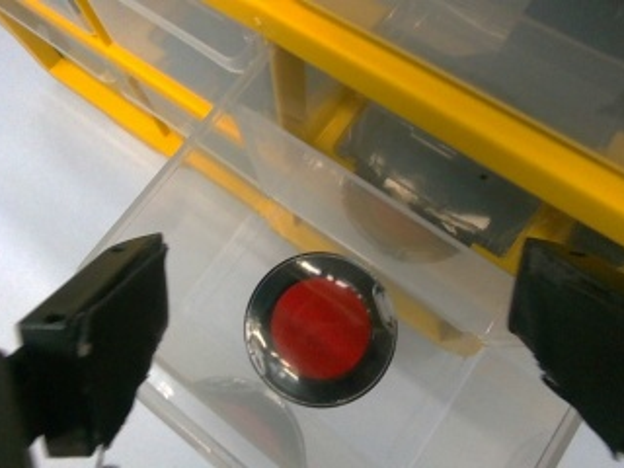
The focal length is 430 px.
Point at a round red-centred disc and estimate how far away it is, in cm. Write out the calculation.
Pixel: (320, 322)
Endpoints: (320, 277), (320, 379)
Apparent size = 379 − 277 = 102 px
Real size ≈ 4.0 cm
Distance from the camera = focal length × real size ÷ apparent size = 430 × 4.0 ÷ 102 = 16.9 cm
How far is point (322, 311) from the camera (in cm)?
17.2
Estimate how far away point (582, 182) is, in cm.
9.3
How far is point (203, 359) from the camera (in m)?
0.29
